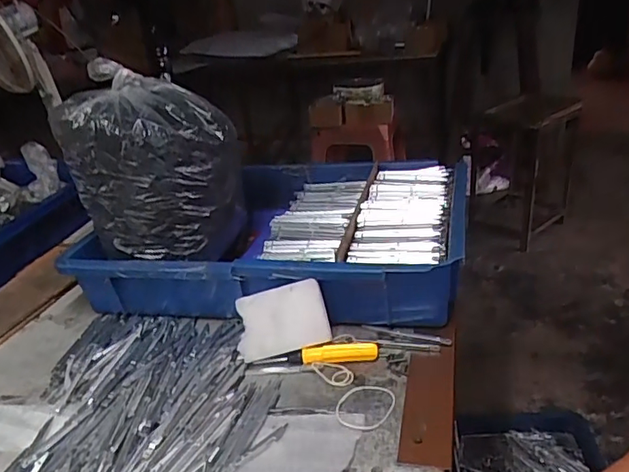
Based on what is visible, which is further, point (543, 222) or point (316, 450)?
point (543, 222)

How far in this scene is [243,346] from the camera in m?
0.496

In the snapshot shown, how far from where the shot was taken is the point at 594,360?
1260 millimetres

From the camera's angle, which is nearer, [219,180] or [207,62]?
[219,180]

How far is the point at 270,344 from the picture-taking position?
1.615 ft

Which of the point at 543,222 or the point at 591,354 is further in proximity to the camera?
the point at 543,222

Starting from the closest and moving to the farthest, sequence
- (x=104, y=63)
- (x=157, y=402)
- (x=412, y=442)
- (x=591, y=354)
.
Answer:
(x=412, y=442)
(x=157, y=402)
(x=104, y=63)
(x=591, y=354)

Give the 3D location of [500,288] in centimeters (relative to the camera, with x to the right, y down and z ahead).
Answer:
(54.3, 15.4, 153.6)

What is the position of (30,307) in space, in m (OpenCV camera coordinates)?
(-0.324, 0.082, 0.617)

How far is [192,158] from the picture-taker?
548mm

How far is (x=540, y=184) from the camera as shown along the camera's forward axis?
1543 mm

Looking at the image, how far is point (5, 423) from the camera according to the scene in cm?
46.6

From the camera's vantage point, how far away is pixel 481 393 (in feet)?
3.933

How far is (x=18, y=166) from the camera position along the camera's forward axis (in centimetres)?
82.4

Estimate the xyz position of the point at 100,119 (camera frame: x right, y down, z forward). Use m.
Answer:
(-0.205, -0.112, 0.516)

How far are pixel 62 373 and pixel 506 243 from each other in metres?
1.468

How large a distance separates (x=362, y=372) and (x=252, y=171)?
0.337 metres

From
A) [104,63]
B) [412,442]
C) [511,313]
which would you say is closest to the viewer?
[412,442]

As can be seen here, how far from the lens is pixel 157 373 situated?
0.480m

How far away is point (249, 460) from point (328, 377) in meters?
0.104

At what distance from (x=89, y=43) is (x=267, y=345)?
5.367 feet

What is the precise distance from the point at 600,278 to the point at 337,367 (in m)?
1.268

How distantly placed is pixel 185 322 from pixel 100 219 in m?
0.141
